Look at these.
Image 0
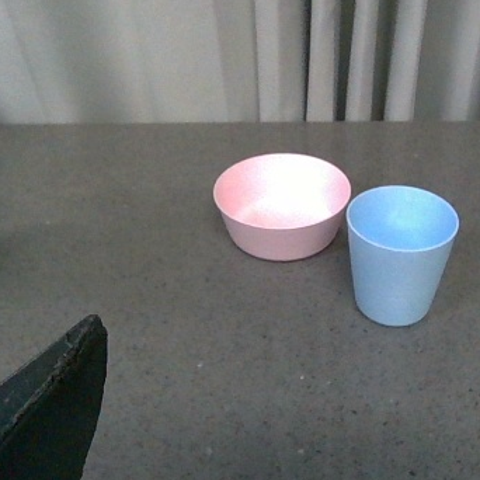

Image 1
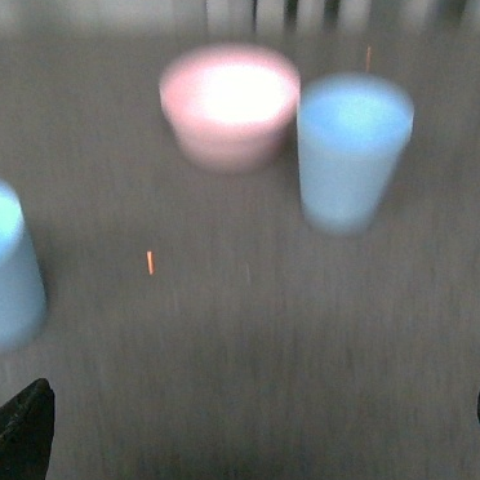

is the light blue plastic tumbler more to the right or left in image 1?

right

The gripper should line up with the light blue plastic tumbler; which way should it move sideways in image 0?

right

